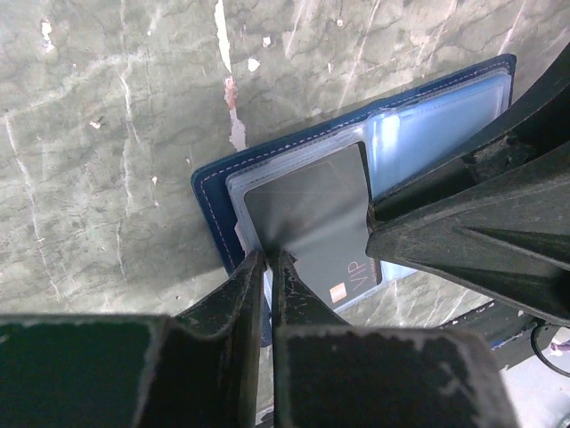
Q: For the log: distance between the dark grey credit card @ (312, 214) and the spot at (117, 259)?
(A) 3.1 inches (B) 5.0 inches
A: (A) 3.1 inches
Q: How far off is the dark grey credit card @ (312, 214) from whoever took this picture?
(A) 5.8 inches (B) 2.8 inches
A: (A) 5.8 inches
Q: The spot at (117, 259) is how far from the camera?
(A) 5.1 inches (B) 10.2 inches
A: (A) 5.1 inches
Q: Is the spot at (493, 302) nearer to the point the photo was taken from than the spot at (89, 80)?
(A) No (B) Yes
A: (A) No
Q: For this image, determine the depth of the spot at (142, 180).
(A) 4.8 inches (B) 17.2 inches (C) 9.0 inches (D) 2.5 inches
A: (A) 4.8 inches
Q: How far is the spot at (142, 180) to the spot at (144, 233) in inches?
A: 0.8 inches
